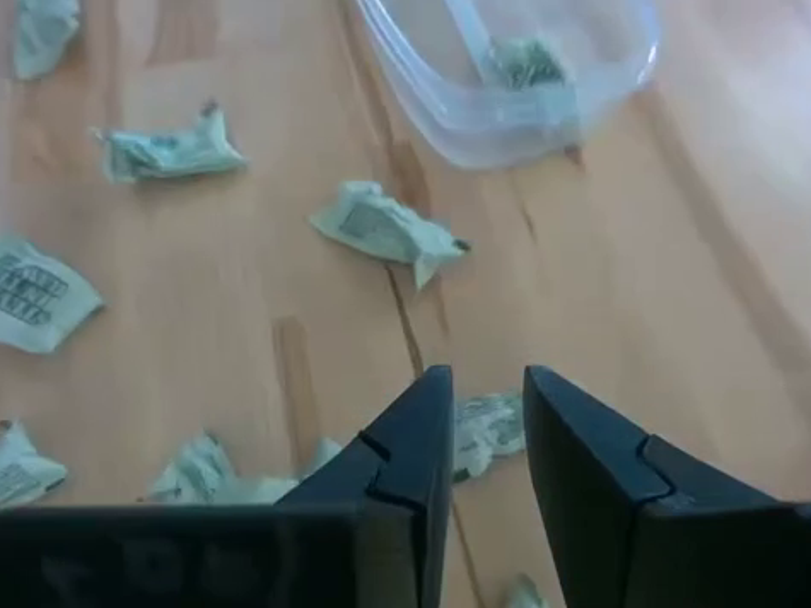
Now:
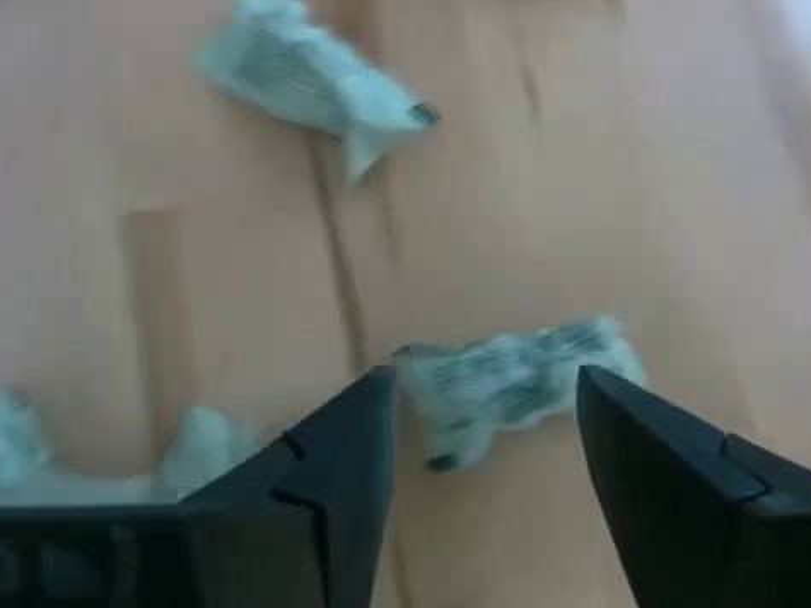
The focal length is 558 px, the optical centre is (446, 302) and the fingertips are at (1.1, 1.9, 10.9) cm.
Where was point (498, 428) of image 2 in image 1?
[494, 450]
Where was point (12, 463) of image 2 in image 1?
[213, 478]
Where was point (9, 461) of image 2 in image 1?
[211, 477]
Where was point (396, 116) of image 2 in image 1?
[445, 248]
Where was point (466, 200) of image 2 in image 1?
[493, 299]
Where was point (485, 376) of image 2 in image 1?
[482, 414]
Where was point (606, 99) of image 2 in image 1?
[582, 229]
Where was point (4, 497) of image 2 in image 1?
[210, 498]
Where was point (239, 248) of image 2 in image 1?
[346, 338]
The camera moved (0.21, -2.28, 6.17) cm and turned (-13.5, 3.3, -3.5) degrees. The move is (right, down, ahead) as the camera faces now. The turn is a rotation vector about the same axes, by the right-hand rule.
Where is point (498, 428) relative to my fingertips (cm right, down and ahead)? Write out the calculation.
In image 1: (494, 450)
Lens distortion: small
With the camera's turn undone = (494, 450) rotated by (13.5, -3.3, 3.5) degrees = (456, 317)
Shift in y = 317 - 428 = -111 px
Pixels from centre = 317 - 302 = 15 px
Depth = (focal length * move down - pixels from centre * move ahead) / shift = (558 * (-2.28) - 15 * 6.17) / (-111) = (-1272.24 - 92.55) / (-111) = -1364.79 / (-111) = 12.3 cm
Right of the camera = (x - centre x) * depth / focal length = (498 - 446) * 12.3 / 558 = 1.1 cm
Down from the camera = (y - centre y) * depth / focal length = (428 - 302) * 12.3 / 558 = 2.8 cm
From the fingertips = (right, down, depth) - fingertips = (1.1, 2.8, 12.3) - (1.1, 1.9, 10.9) = (0.0, 0.9, 1.4) cm
Between the fingers? maybe
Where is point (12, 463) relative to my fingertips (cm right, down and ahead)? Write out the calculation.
In image 1: (213, 478)
Lens distortion: small
With the camera's turn undone = (213, 478) rotated by (13.5, -3.3, 3.5) degrees = (179, 329)
Shift in x = 179 - 12 = 167 px
Pixels from centre = 179 - 446 = -267 px
Depth = (focal length * move right - pixels from centre * move ahead) / shift = (558 * 0.21 - (-267) * 6.17) / 167 = (117.18 - (-1647.39)) / 167 = 1764.57 / 167 = 10.6 cm
Right of the camera ≈ -8.4 cm
Down from the camera ≈ 3.1 cm
From the fingertips = (right, down, depth) - fingertips = (-8.4, 3.1, 10.6) - (1.1, 1.9, 10.9) = (-9.5, 1.2, -0.3) cm
Between the fingers? no
